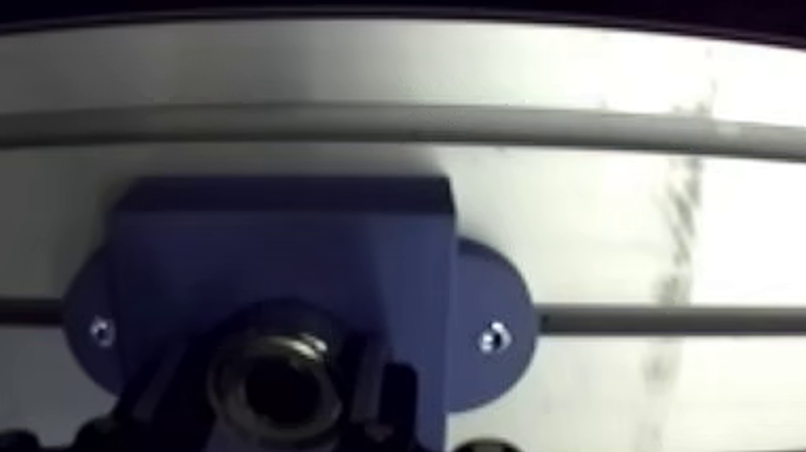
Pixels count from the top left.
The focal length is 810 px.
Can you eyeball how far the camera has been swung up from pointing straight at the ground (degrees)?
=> 22°
